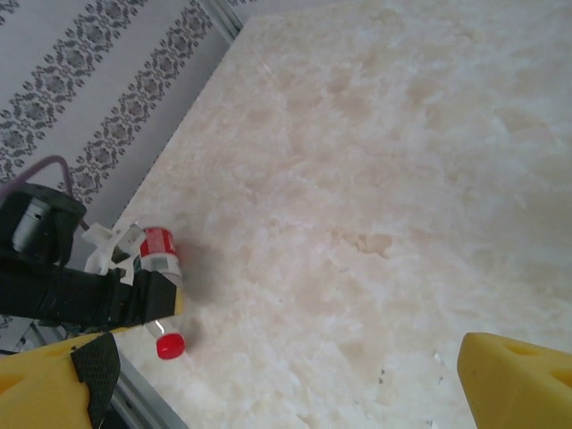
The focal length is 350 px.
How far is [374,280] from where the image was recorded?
368 mm

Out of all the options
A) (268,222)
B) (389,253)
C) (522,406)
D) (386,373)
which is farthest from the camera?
(268,222)

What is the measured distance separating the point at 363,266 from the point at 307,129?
24.2 centimetres

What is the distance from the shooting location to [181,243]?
21.89 inches

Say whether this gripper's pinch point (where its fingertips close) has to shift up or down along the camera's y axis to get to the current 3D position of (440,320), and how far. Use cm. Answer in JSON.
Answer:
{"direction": "down", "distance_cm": 5.8}

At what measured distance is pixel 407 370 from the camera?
0.314 meters

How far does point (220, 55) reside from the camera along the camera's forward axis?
84.6 cm

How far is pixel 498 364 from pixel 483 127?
0.374 m

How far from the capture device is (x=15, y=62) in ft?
1.871

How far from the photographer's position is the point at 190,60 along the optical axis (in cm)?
79.5

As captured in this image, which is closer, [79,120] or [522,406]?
[522,406]

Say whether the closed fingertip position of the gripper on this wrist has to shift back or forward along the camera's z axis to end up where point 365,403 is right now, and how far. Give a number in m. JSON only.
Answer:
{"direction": "forward", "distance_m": 0.226}

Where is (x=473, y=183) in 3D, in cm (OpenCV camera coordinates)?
(19.3, -3.6, 36.1)

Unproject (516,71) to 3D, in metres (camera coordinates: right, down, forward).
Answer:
(0.261, -0.167, 0.394)

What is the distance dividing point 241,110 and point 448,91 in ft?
1.167

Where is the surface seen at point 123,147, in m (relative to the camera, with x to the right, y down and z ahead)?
(-0.338, -0.147, 0.729)

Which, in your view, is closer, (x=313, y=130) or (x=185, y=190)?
(x=313, y=130)

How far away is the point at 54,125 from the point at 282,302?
1.769 feet

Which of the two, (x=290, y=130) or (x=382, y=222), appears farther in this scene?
(x=290, y=130)

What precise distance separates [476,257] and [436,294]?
0.051m

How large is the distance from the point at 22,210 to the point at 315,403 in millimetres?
323

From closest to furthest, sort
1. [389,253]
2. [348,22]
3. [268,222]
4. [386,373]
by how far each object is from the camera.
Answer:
1. [386,373]
2. [389,253]
3. [268,222]
4. [348,22]

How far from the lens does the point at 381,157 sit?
0.435 meters

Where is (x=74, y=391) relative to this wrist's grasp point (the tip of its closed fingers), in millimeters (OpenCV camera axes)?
(-47, 3, -17)

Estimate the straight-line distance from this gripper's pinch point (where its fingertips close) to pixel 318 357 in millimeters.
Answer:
291

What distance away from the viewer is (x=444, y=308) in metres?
0.321

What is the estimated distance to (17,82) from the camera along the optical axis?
0.577 m
